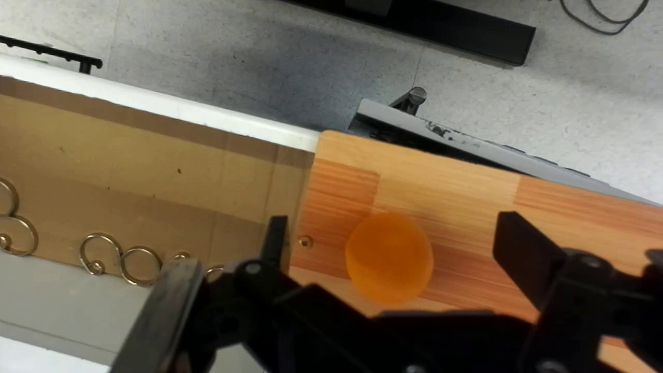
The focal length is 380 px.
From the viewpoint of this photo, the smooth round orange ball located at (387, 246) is 19.7 centimetres away.
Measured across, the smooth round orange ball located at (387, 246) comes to 4.5 centimetres.
